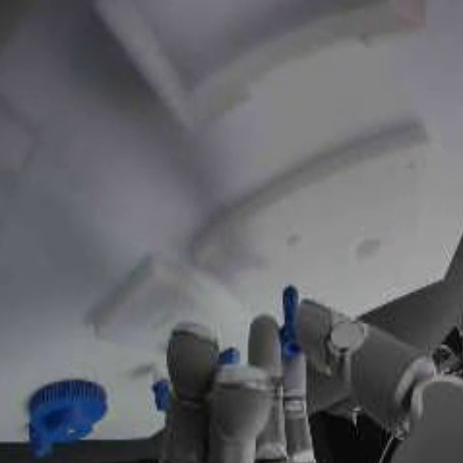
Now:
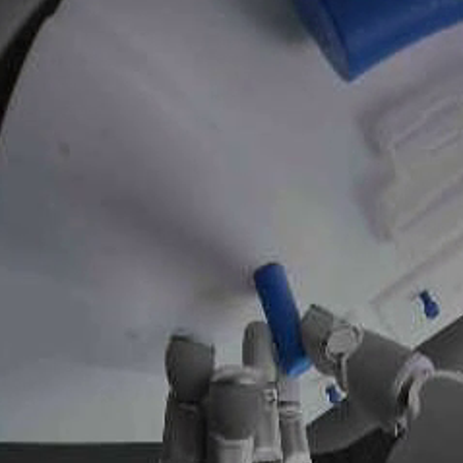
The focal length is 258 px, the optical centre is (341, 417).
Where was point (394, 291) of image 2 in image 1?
[228, 230]
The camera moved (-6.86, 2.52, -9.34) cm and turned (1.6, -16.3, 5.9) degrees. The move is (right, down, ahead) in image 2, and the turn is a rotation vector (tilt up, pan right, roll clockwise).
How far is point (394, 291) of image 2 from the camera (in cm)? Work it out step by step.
Same point in image 1: (228, 230)
Lens distortion: too large to triangulate
Depth by eye ≈ 19.8 cm
